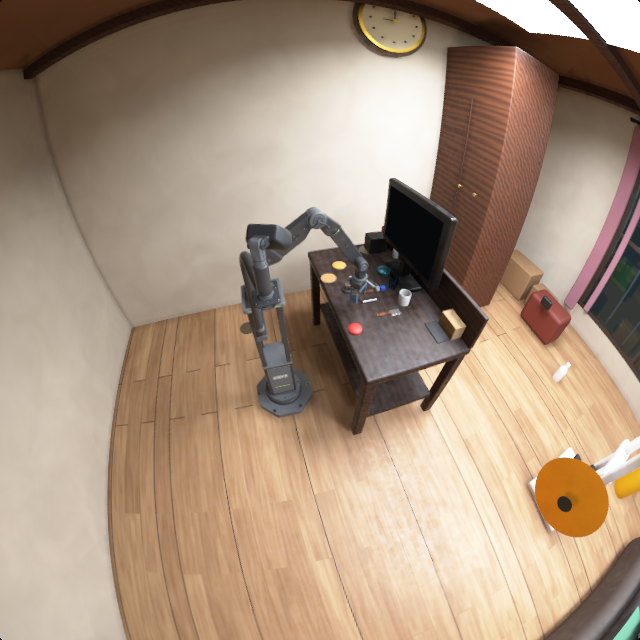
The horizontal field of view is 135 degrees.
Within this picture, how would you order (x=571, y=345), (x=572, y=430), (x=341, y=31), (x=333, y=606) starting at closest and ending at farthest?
(x=333, y=606), (x=341, y=31), (x=572, y=430), (x=571, y=345)

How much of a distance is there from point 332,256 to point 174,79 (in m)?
1.665

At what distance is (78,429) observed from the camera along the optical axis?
3.876 feet

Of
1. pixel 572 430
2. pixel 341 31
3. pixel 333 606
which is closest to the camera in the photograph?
pixel 333 606

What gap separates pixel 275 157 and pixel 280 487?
7.141 ft

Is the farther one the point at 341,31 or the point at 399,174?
the point at 399,174

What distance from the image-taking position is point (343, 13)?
965mm

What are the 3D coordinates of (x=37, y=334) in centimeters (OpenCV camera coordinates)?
(-168.5, 8.7, 98.9)

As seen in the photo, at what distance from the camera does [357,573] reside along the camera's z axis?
39.88 inches

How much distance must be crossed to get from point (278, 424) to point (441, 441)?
1.094 metres

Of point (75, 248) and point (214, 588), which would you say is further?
point (75, 248)

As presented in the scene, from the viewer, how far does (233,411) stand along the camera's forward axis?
5.749 feet

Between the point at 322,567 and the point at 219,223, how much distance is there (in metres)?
2.408

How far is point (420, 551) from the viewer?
107.0 cm

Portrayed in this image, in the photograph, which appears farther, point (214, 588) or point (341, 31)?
point (341, 31)

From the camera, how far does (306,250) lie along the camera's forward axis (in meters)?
2.326

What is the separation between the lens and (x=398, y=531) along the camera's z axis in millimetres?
1176

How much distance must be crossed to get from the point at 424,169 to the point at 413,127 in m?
0.408

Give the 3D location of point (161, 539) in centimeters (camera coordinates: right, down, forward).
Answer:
(-97.1, 134.4, 107.4)

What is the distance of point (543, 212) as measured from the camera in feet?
7.499

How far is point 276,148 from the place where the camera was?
163.8cm

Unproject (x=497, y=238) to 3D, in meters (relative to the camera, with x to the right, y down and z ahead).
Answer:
(1.441, -0.661, 1.813)

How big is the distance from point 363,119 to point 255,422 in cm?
229.4
